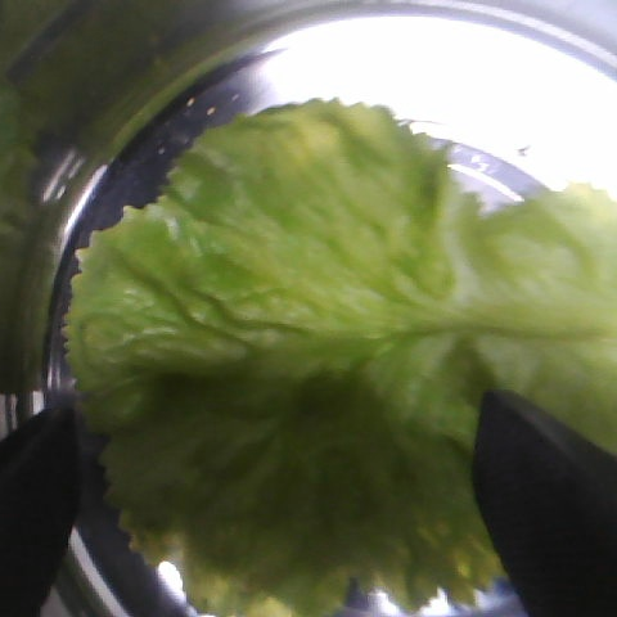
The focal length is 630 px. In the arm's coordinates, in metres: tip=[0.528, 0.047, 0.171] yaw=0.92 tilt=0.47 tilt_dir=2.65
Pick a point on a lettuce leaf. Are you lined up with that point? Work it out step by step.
Lettuce leaf: pixel (301, 373)
Spot straight below the gripper: (275, 436)
Error right in the image ≈ 0.005 m
Error up in the image ≈ 0.012 m
Image right, in the arm's axes = (cos(yaw), sin(yaw)) = (cos(0.92), sin(0.92)) = (0.606, 0.796)
Image up, in the arm's axes = (-sin(yaw), cos(yaw)) = (-0.796, 0.606)
Move = error right × image right + error up × image up = 0.005 × (0.606, 0.796) + 0.012 × (-0.796, 0.606) = (-0.007, 0.011) m
New position = tip + move = (0.528, 0.047) + (-0.007, 0.011) = (0.521, 0.058) m
Distance to move = √((-0.007)² + 0.011²) = 0.013 m
Lined up (within 0.02 m)? 0.013 < 0.02, so yes
